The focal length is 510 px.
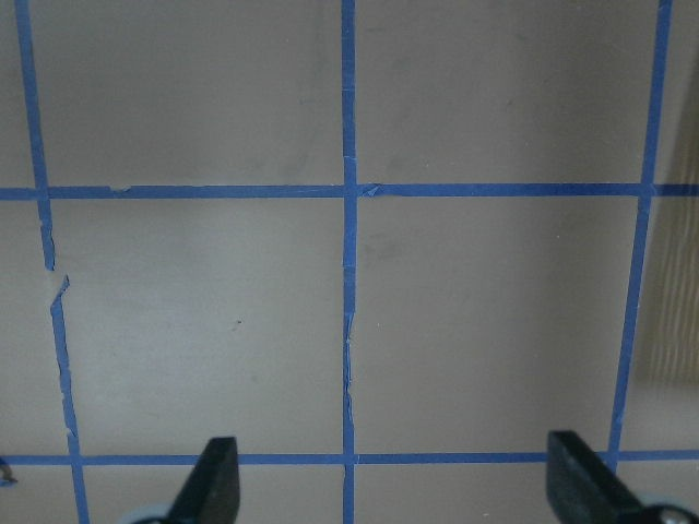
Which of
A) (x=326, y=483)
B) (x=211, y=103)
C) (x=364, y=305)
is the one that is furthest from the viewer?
(x=326, y=483)

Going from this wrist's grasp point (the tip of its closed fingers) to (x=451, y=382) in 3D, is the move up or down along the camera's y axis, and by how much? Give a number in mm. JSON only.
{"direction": "down", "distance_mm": 47}

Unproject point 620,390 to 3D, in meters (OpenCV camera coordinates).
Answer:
(0.236, 0.113, 0.445)

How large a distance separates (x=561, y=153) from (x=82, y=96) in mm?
374

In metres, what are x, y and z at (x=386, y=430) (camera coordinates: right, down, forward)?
(0.030, 0.150, 0.451)

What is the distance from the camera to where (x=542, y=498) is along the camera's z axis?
46.7 centimetres

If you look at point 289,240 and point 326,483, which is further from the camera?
point 326,483

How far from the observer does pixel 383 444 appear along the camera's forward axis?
45.4 centimetres

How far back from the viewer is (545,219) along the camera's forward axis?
412 mm

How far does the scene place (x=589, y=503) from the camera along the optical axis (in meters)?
0.118

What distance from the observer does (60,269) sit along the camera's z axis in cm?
41.6

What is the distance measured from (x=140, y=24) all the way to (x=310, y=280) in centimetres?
23.2

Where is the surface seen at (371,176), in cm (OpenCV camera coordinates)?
(1.6, -6.8, 40.3)

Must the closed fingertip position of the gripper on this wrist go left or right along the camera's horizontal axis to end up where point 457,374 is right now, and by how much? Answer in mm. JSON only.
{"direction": "right", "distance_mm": 79}

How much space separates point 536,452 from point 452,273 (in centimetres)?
18.6

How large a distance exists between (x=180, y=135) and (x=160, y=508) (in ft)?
1.099

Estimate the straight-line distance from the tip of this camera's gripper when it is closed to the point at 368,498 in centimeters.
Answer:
34.4

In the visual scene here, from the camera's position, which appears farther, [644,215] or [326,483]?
[326,483]

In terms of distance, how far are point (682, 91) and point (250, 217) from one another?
0.352 meters

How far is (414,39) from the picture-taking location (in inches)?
15.01

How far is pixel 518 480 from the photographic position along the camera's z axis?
0.463m

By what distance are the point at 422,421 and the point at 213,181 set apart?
0.891ft

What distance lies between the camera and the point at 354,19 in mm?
378

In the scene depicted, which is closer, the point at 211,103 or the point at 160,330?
the point at 211,103

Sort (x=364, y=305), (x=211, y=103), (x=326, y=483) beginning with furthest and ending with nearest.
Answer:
(x=326, y=483), (x=364, y=305), (x=211, y=103)

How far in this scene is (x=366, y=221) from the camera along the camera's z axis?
411mm

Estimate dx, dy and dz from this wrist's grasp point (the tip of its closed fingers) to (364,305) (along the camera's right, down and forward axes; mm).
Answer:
(-1, -21, 266)
